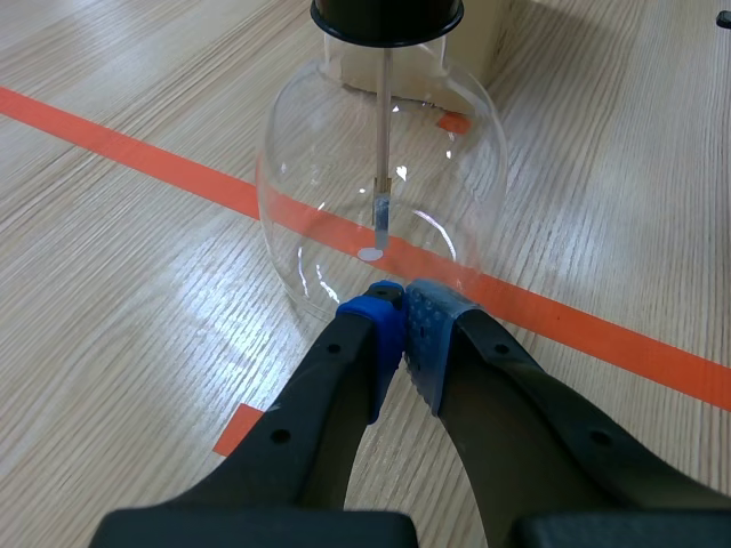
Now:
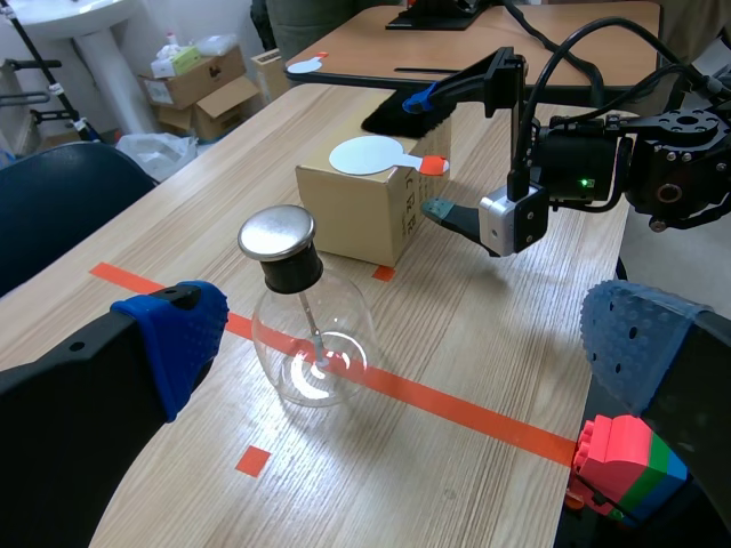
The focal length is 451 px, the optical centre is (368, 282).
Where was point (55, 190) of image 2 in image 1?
out of view
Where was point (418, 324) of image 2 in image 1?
[530, 201]
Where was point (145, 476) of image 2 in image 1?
[19, 462]
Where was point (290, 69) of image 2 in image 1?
out of view
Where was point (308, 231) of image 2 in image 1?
out of view
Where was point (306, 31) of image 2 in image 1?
out of view
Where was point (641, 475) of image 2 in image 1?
out of view
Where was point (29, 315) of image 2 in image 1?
out of view
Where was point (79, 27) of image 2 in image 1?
out of view
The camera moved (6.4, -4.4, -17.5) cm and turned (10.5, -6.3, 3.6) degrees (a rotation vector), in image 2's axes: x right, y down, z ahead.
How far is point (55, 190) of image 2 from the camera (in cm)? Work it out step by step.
Same point in image 1: out of view, so can't triangulate
Estimated depth ≈ 58.4 cm
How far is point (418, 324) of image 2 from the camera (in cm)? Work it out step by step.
Same point in image 1: (530, 201)
Lens distortion: small
Corrected for the turn = (530, 201) rotated by (-10.5, 6.3, -3.6) degrees = (582, 271)
Shift in x = 582 - 418 = 164 px
Pixels from centre = 582 - 368 = 214 px
Depth = (focal length * move right - pixels from centre * move ahead) / shift = (451 * 6.4 - 214 * (-17.5)) / 164 = (2886.4 - (-3745)) / 164 = 6631.4 / 164 = 40.4 cm
